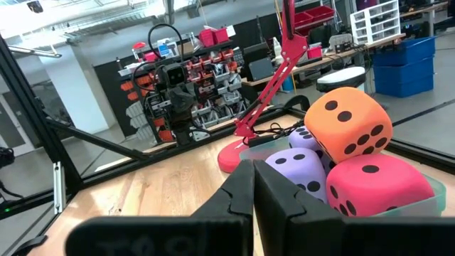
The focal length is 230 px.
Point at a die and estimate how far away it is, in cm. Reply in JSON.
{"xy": [348, 123], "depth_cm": 27.6}
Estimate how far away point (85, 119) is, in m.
4.467
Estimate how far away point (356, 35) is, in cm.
242.7
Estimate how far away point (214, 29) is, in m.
2.167
